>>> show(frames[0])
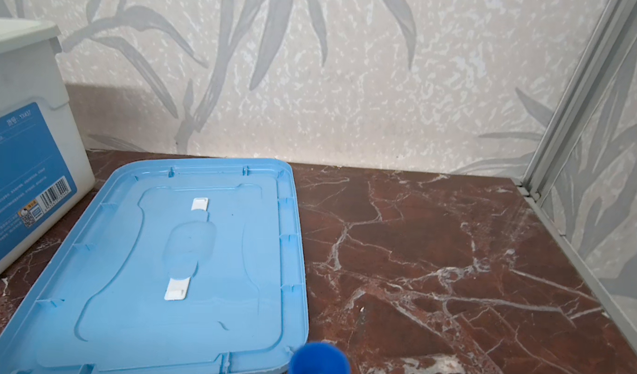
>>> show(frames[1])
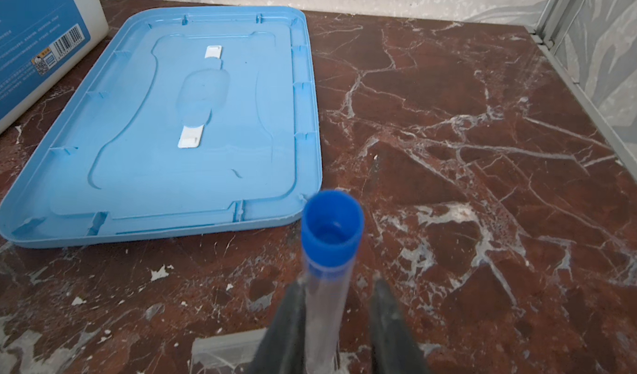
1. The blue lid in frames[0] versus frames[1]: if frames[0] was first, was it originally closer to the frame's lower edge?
Yes.
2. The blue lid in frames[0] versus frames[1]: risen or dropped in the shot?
Dropped.
